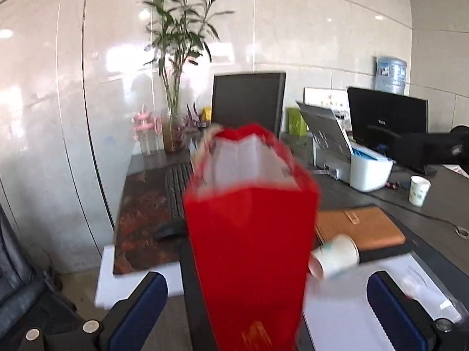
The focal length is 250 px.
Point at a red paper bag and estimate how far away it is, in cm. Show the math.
Location: (252, 227)
Edge pixels: (194, 257), (313, 236)
Size in the image = √((313 - 194)² + (257 - 236)²) = 121 px
Actual size ≈ 9.6 cm
Distance = focal length · actual size / size in the image = 250 · 9.6 / 121 = 19.8 cm
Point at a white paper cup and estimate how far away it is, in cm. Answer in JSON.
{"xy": [336, 256], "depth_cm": 44.2}
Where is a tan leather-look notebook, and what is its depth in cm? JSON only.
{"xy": [369, 227], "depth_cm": 57.8}
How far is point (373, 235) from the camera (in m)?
0.55
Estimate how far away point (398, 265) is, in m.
0.48
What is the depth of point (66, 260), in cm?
128.5
